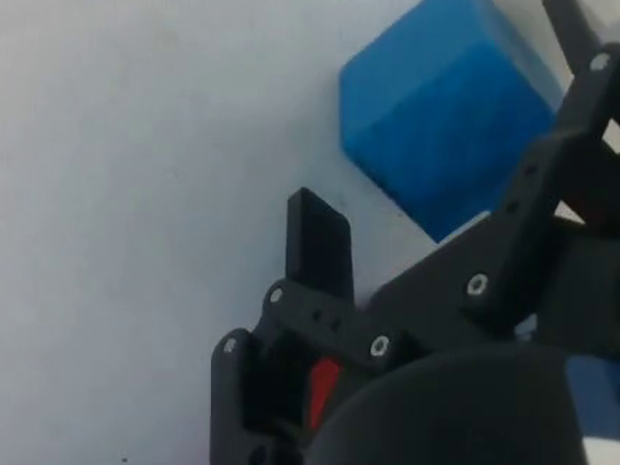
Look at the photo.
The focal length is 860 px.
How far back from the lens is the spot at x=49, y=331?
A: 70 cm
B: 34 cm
B
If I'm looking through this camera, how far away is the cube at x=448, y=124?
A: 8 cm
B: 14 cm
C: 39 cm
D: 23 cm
D
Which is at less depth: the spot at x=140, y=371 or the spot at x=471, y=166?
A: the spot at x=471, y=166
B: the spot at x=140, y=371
A
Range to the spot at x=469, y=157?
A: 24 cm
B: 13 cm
A
